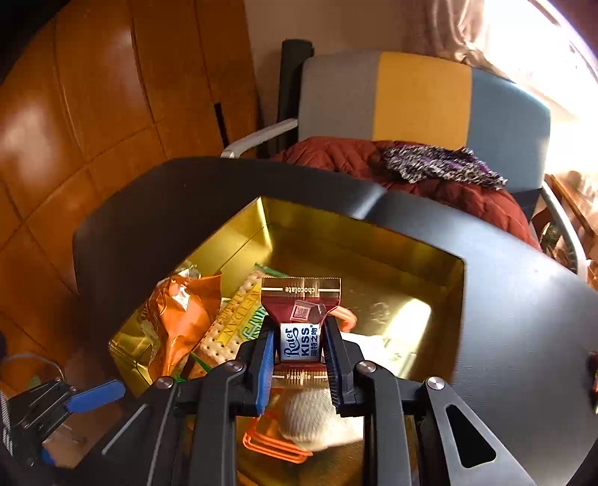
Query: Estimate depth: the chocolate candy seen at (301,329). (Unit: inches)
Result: 4.3 inches
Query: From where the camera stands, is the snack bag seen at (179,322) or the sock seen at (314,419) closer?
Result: The sock
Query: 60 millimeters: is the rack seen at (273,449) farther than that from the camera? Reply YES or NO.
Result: YES
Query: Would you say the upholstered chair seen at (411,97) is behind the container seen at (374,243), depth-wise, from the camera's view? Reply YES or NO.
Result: YES
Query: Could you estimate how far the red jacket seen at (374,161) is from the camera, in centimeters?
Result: 68.9 centimeters
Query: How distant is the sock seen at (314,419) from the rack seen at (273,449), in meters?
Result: 0.062 meters
